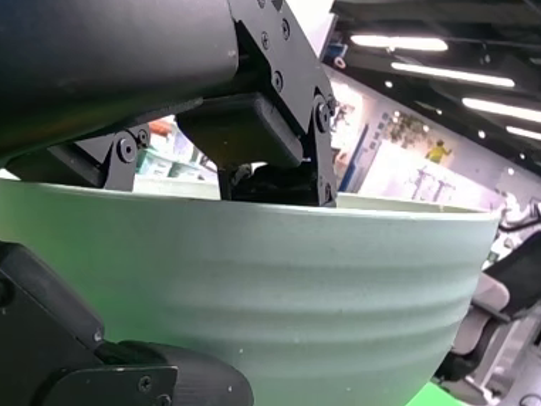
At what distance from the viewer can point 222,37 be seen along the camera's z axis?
7.4cm

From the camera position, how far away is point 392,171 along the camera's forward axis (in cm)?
628.1

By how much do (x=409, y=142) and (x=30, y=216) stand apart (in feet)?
21.138

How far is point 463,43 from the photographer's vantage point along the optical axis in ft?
19.926

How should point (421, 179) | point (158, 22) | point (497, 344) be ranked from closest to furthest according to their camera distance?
point (158, 22) → point (497, 344) → point (421, 179)

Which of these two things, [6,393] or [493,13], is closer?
[6,393]

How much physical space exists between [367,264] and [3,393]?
68mm

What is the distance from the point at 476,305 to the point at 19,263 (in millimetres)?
1979

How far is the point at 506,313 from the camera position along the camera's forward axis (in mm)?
1962

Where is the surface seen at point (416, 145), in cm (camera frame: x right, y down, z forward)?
(162.4, -63.3, 631.7)

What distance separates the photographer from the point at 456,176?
639.2 centimetres

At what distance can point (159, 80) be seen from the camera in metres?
0.066

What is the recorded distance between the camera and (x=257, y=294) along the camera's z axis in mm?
104

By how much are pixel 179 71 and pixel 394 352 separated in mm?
84

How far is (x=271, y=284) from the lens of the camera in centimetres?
10.4

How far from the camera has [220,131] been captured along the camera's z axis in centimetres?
10.9

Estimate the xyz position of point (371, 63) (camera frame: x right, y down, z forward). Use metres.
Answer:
(1.144, -1.587, 6.500)

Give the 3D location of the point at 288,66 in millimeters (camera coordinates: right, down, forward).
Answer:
(3, -26, 108)

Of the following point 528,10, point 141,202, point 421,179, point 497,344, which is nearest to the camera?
point 141,202

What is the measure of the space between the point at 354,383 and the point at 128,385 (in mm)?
59

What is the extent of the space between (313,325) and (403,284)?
0.071ft

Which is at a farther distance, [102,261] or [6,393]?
[102,261]

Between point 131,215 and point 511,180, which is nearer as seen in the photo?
point 131,215
